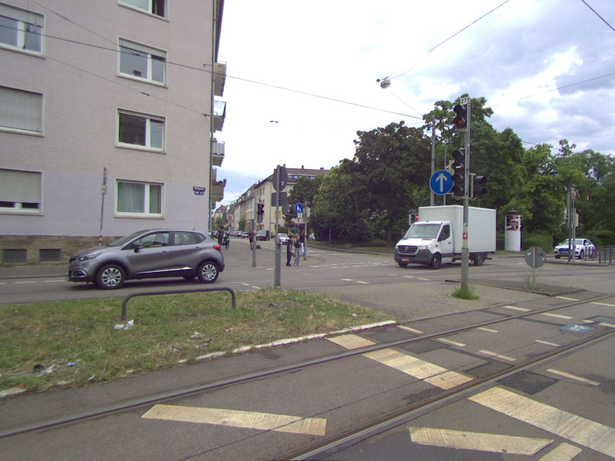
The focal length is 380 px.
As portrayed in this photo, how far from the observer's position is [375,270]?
14.8 metres

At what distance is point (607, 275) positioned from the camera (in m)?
14.9

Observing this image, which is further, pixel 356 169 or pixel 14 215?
pixel 356 169

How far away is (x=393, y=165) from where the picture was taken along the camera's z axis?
107 ft

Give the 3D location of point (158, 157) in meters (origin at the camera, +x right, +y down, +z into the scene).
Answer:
(-6.72, -3.14, 17.01)

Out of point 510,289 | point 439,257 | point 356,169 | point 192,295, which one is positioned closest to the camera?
point 192,295

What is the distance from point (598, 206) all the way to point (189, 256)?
62.4 meters

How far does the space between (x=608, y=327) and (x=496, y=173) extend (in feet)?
78.7

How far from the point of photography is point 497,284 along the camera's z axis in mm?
10969

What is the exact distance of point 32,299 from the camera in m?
7.05

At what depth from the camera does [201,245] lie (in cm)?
1102

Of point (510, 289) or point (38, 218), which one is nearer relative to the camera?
point (510, 289)

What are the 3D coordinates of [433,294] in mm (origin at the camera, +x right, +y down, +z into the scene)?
(2991, 1469, 8988)

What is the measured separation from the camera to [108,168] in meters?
15.8

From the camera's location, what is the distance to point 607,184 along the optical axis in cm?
5119

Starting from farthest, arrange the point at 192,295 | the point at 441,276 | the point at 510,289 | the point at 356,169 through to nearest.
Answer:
the point at 356,169
the point at 441,276
the point at 510,289
the point at 192,295

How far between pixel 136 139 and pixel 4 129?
6.22 metres

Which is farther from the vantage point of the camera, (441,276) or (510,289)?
(441,276)

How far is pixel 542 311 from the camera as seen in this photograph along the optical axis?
749 centimetres

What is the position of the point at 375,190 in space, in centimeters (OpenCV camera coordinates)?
(649, -366, 3636)

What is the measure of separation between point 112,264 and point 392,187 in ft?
104

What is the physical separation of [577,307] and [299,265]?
10735 mm

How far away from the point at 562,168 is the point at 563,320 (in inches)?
1628
